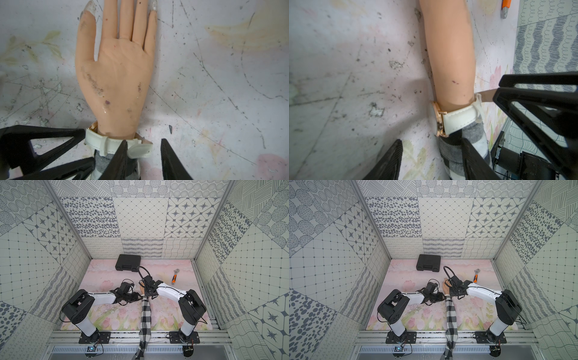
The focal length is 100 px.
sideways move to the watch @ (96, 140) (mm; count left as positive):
+51
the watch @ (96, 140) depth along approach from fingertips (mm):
12
